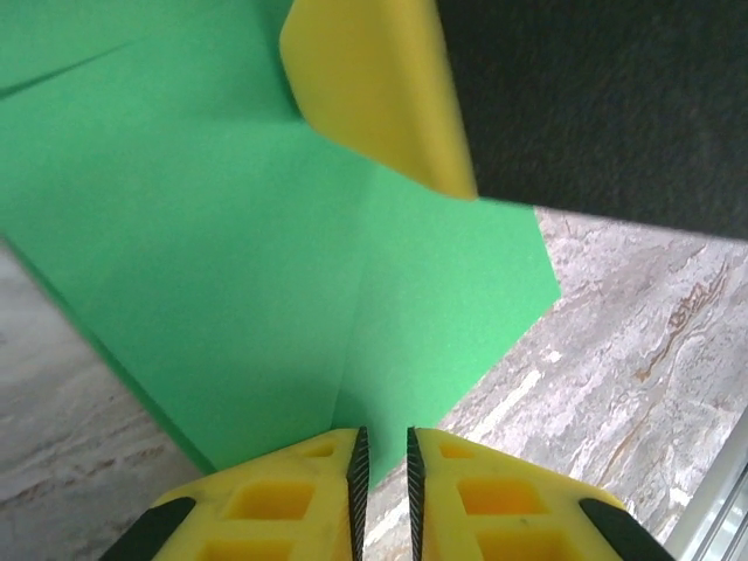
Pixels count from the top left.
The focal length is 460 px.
If I want the fingers aimed exactly at the creased bright green paper sheet seen at [270, 269], how do I shift them without going forward? 0.020 meters to the left and 0.039 meters up
Can you tell how far the creased bright green paper sheet seen at [270, 269] is from the camera? 0.080 meters
